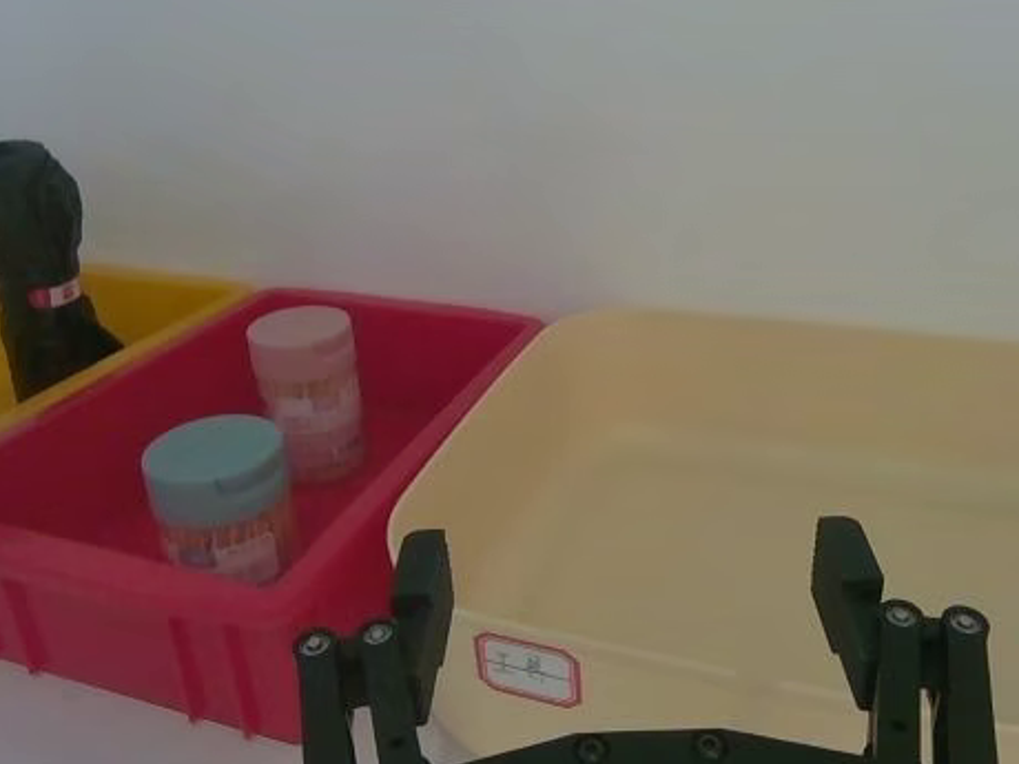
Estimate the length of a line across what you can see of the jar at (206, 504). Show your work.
Actual size ≈ 4.6 cm
Opposite edges: (153, 512), (288, 493)
Size in the image = √((288 − 153)² + (512 − 493)²) = 136 px
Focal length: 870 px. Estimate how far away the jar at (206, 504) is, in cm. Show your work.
Distance = focal length × actual size / size in the image = 870 × 4.6 / 136 = 29.4 cm
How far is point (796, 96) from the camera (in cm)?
40.6
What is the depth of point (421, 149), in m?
0.467
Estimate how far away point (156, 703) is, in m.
0.319
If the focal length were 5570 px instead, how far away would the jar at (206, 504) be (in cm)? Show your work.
Distance = focal length × actual size / size in the image = 5570 × 4.6 / 136 = 188.4 cm
